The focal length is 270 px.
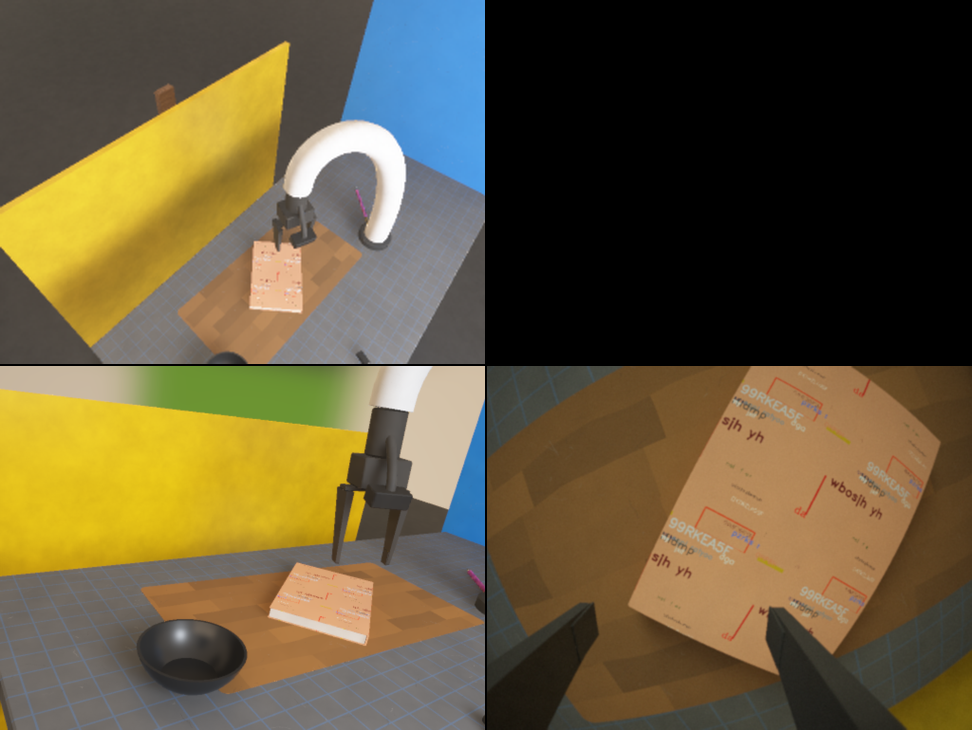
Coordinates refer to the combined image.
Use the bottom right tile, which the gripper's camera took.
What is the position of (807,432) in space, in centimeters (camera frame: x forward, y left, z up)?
(13.5, -4.3, 6.3)

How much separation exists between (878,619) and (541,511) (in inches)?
9.84

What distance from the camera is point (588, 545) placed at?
15.7 cm

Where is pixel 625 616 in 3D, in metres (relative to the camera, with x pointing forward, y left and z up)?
(0.167, 0.068, -0.046)

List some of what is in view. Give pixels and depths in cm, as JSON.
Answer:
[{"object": "book", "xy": [788, 511], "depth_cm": 14.3}]

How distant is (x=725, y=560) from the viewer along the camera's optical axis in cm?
14.7

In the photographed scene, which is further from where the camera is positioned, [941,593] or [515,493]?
[941,593]

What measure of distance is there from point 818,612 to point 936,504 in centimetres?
12.4

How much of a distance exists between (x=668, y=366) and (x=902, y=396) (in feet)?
0.53

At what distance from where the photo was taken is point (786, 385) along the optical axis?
129 mm

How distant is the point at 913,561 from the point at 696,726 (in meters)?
0.21

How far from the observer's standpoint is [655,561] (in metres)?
0.14

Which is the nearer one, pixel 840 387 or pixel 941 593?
pixel 840 387

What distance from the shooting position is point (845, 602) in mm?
155

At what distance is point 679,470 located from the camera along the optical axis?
0.15 metres

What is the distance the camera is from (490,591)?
0.528 ft

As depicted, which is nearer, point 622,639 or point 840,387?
point 840,387

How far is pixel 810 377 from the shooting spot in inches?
5.06
